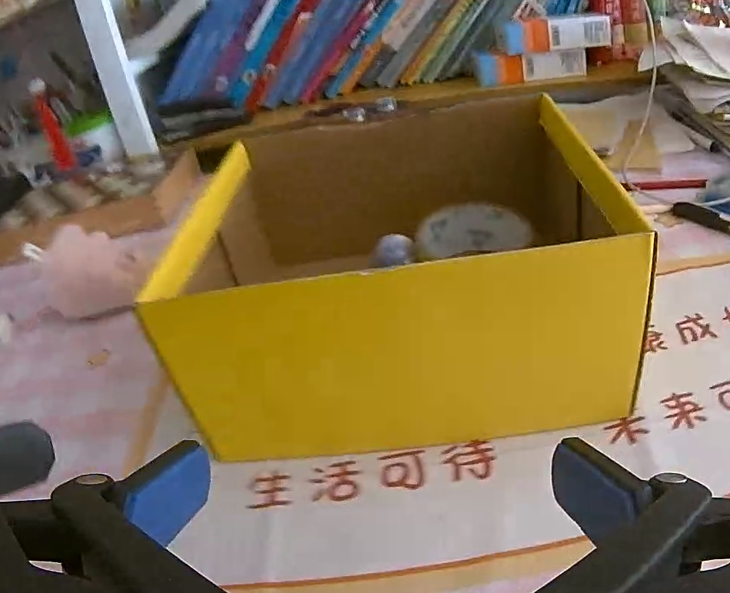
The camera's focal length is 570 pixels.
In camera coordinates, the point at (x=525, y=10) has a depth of 26.8in.
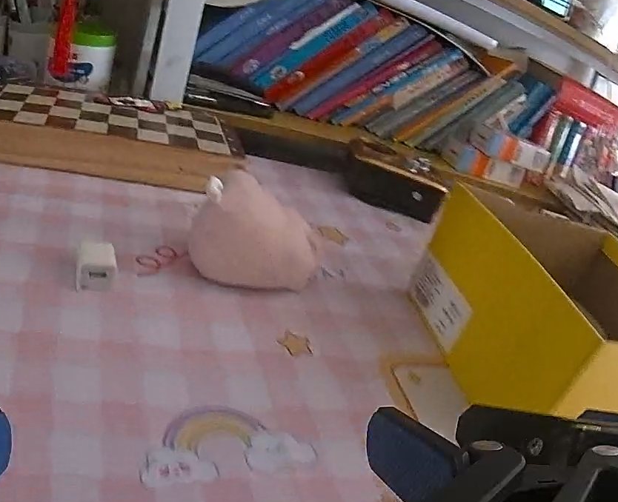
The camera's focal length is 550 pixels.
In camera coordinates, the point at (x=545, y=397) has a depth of 13.4in.
